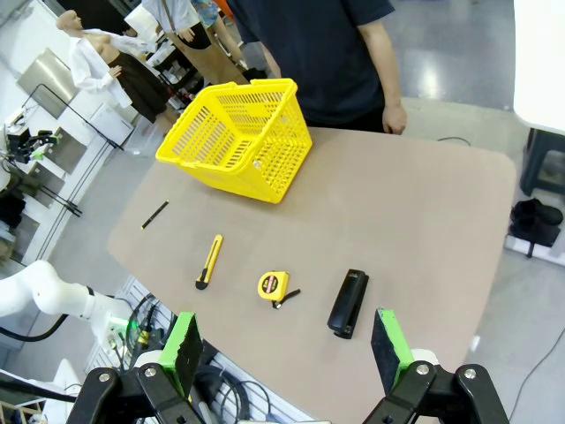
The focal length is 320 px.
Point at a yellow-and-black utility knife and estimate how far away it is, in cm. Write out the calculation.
Position in the image: (208, 261)
Edges: (199, 288), (222, 236)
Apparent span = sqrt((222 - 199)**2 + (288 - 236)**2) = 57 px
Real span ~ 14.2 cm
Distance from the camera = focal length * real span / apparent span = 320 * 14.2 / 57 = 79.7 cm
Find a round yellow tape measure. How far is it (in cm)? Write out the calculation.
Position in the image: (273, 287)
Edges: (265, 273), (285, 300)
Apparent span = sqrt((285 - 265)**2 + (300 - 273)**2) = 34 px
Real span ~ 6.9 cm
Distance from the camera = focal length * real span / apparent span = 320 * 6.9 / 34 = 64.9 cm
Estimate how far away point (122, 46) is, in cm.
190.0
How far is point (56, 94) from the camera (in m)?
3.020
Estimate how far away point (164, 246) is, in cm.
90.3
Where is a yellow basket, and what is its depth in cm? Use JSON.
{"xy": [237, 136], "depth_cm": 94.6}
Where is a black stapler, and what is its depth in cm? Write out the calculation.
Position in the image: (348, 301)
Edges: (337, 336), (357, 270)
Apparent span = sqrt((357 - 337)**2 + (336 - 270)**2) = 69 px
Real span ~ 11.7 cm
Distance from the camera = focal length * real span / apparent span = 320 * 11.7 / 69 = 54.3 cm
